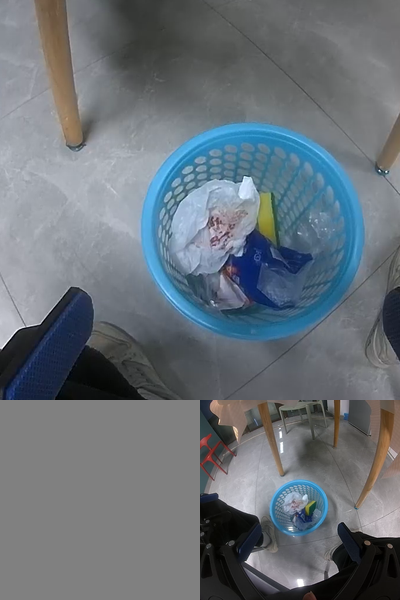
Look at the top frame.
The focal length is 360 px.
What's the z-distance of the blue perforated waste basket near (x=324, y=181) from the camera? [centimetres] 46.0 centimetres.
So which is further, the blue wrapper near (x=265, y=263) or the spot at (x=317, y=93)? The spot at (x=317, y=93).
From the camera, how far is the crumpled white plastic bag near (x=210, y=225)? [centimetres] 49.4 centimetres.
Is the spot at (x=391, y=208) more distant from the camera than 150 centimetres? No.
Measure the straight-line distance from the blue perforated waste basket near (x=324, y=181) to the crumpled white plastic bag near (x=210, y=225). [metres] 0.166 metres.
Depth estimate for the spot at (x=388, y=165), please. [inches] 26.8 inches.
